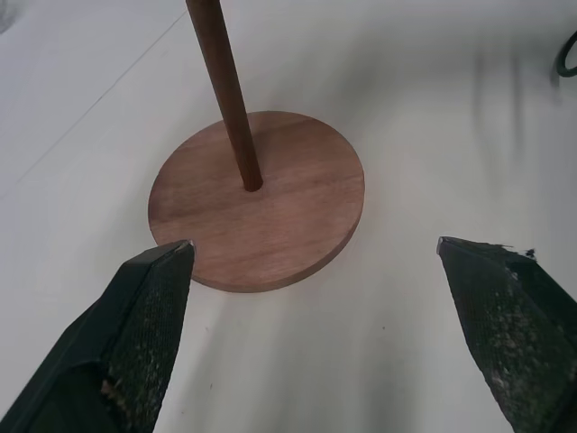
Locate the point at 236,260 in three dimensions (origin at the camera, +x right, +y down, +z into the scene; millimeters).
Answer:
(-29, 24, 201)

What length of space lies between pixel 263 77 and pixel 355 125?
0.327 ft

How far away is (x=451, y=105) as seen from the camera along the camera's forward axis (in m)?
0.253

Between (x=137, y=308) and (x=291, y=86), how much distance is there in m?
0.259

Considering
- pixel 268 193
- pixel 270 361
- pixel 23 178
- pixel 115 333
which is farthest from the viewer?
pixel 23 178

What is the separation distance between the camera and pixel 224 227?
0.214 meters

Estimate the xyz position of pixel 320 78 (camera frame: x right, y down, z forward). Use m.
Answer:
(0.027, -0.114, 0.291)

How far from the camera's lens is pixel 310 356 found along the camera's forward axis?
6.96 inches

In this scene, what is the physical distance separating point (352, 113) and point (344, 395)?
190 mm

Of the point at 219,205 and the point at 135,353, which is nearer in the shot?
the point at 135,353

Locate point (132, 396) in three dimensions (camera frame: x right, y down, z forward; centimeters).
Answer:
(-2.8, 3.2, 6.4)

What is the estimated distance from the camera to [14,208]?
0.263 meters

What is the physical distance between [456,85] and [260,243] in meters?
0.191

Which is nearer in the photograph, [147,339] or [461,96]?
[147,339]

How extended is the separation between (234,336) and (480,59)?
271mm

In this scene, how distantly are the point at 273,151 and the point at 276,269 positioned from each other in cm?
8.7

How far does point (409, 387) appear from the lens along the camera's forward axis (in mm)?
163

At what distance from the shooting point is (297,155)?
23.6cm

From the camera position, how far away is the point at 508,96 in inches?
9.84

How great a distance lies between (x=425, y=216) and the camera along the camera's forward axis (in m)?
0.209

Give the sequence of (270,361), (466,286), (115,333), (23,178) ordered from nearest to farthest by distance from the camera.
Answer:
(115,333), (466,286), (270,361), (23,178)

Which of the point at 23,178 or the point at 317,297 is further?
the point at 23,178

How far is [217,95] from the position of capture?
0.171m
